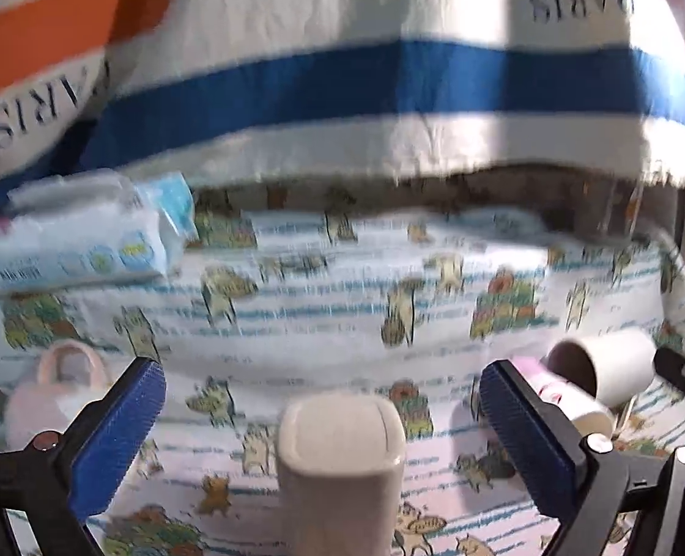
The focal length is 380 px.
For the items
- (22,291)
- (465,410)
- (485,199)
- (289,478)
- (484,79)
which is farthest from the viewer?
(485,199)

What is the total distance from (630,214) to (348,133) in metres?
0.30

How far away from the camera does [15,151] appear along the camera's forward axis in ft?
0.67

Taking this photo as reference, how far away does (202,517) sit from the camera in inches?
8.46

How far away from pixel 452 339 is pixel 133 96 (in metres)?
0.33

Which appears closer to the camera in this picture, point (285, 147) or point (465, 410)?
point (285, 147)

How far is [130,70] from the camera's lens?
253 millimetres

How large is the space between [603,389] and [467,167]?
0.766 ft

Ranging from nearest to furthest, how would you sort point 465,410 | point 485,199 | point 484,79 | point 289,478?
point 289,478
point 484,79
point 465,410
point 485,199

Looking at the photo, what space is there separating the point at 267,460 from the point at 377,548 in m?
0.13

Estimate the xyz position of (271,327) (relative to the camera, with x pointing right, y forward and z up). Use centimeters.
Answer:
(-5.0, 26.5, -3.6)

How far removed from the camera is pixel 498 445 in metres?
0.29

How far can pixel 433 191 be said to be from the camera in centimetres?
42.5

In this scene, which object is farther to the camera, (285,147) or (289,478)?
(285,147)

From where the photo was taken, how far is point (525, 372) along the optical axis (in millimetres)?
283

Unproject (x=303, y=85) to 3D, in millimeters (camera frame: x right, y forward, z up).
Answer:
(-30, 277, 156)

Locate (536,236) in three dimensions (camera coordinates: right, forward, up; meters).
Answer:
(0.206, 0.358, 0.041)

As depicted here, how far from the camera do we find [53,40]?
17.8cm

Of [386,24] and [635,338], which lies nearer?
[386,24]

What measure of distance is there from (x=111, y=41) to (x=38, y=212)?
160 mm

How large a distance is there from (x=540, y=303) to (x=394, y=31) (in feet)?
0.88

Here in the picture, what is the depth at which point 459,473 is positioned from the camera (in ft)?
0.86

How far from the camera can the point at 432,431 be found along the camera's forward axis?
0.31 meters
